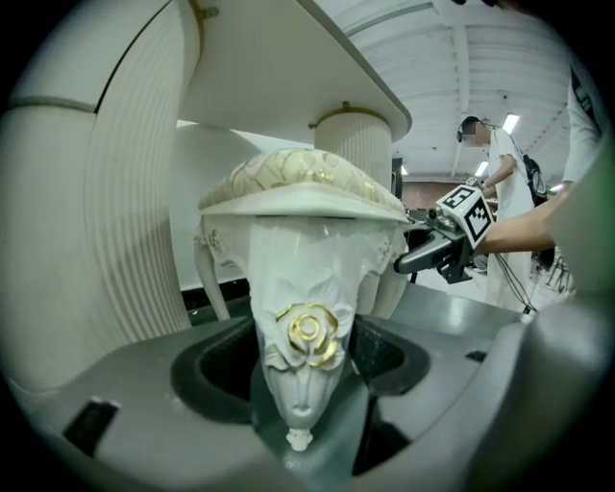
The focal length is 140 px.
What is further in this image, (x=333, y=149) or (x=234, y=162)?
(x=234, y=162)

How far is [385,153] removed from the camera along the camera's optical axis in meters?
0.363

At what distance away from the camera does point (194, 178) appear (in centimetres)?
43.3

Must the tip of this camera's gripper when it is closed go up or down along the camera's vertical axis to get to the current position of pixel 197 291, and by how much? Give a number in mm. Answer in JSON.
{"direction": "down", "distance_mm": 142}

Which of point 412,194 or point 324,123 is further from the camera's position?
point 412,194

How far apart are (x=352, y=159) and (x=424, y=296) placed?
0.751m

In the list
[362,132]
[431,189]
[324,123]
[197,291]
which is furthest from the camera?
[431,189]

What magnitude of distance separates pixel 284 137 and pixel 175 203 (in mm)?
517

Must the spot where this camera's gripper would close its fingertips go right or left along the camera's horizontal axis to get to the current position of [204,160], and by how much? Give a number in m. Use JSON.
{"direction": "left", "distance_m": 0.390}

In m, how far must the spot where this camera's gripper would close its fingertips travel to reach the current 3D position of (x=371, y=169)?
0.410

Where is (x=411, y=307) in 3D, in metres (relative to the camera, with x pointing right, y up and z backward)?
(0.480, -0.282, -0.539)

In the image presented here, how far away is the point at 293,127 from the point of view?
0.469m

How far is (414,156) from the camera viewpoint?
3309 mm

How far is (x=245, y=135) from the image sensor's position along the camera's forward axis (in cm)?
51.7

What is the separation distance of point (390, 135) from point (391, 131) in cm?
7.1

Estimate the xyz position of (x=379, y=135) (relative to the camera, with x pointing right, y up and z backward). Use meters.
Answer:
(0.217, 0.323, -0.340)

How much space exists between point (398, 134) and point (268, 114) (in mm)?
475

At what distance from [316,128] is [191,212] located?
546 millimetres

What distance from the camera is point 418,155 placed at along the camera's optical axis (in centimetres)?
317.5

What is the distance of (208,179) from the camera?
46.7 centimetres

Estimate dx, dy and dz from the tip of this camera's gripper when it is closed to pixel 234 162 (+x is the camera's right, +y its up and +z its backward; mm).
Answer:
(-298, 392, -411)

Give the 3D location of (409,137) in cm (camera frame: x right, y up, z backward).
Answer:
(250.6, 256.2, -255.9)

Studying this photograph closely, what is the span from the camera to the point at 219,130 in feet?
1.448

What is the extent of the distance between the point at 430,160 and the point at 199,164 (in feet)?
18.157

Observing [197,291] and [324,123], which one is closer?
[324,123]

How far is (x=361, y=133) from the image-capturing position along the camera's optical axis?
338 millimetres

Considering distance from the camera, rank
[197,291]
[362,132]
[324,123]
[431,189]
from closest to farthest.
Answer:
[362,132] < [324,123] < [197,291] < [431,189]
